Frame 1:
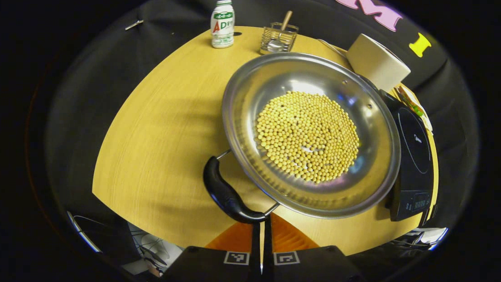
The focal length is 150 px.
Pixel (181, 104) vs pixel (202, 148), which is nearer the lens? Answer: pixel (202, 148)
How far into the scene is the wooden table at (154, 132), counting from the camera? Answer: 20.1 cm
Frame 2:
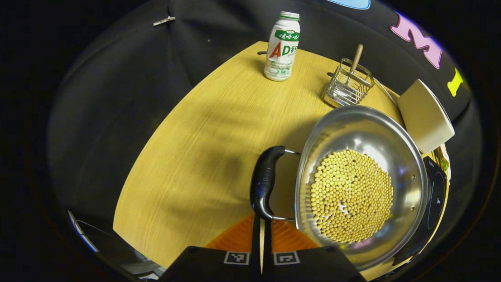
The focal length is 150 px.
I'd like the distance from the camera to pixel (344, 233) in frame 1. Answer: 14.6 cm
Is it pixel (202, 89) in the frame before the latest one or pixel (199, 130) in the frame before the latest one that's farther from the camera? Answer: pixel (202, 89) in the frame before the latest one
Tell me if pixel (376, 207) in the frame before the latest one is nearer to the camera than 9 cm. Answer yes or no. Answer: no
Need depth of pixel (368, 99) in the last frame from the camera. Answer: 30.6 cm
